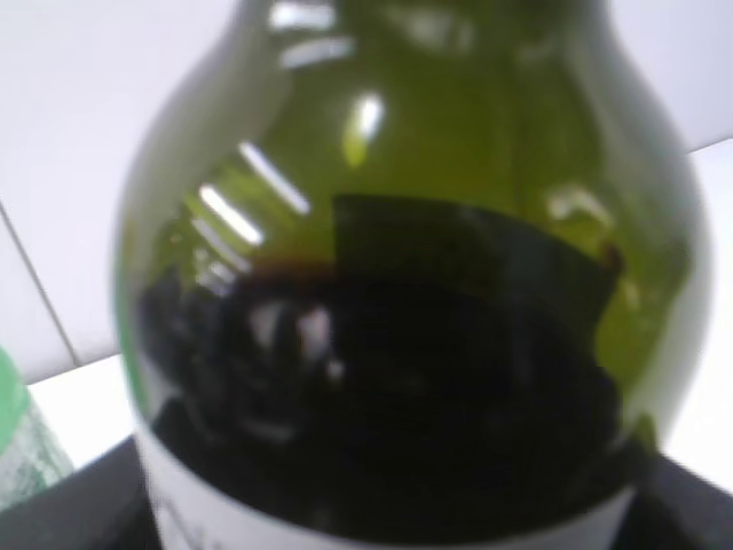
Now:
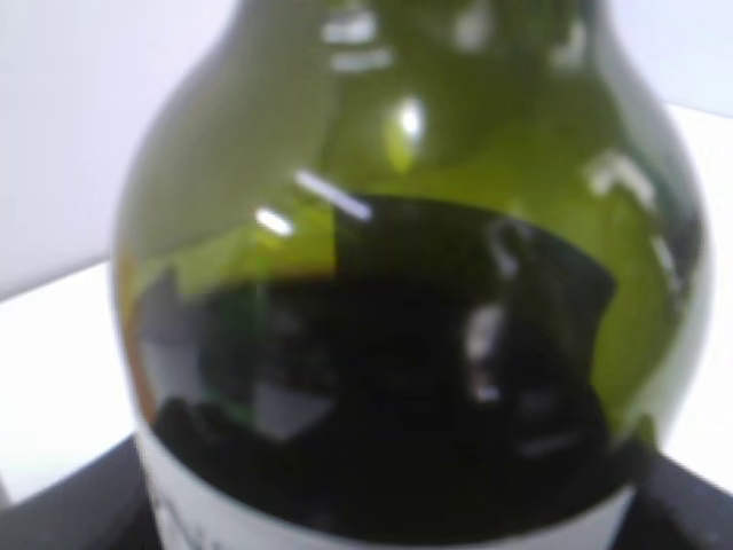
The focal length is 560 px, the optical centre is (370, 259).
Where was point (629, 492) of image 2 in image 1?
on the gripper
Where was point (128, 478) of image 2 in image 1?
on the gripper
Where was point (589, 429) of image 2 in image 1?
on the gripper
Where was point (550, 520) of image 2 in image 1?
on the gripper
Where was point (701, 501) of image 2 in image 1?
on the gripper
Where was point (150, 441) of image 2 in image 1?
on the gripper
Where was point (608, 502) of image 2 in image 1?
on the gripper
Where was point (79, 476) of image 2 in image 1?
on the gripper
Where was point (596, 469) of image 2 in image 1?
on the gripper
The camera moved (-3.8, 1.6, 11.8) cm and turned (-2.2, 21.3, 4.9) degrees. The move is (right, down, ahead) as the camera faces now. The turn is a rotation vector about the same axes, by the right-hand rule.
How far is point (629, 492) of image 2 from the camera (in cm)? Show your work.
Same point in image 1: it moves with the camera, so can't triangulate
Depth by eye ~ 7.5 cm
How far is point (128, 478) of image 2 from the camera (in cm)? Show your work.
Same point in image 1: it moves with the camera, so can't triangulate
Depth by eye ~ 7.6 cm
